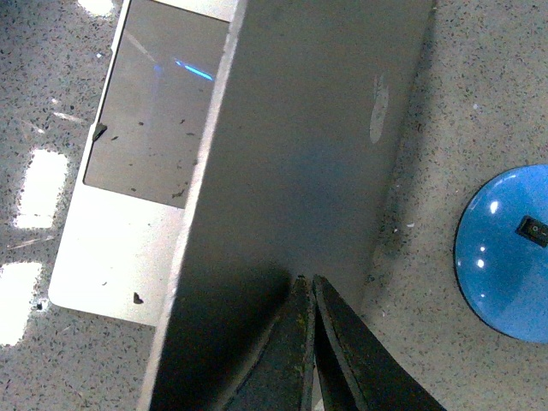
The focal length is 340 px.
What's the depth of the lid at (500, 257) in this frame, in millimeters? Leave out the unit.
252
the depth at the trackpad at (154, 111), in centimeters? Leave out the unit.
24.0
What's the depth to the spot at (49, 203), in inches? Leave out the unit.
9.3
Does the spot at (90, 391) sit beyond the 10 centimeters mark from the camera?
Yes
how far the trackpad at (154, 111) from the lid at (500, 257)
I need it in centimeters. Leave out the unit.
27.4
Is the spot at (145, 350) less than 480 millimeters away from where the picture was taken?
Yes
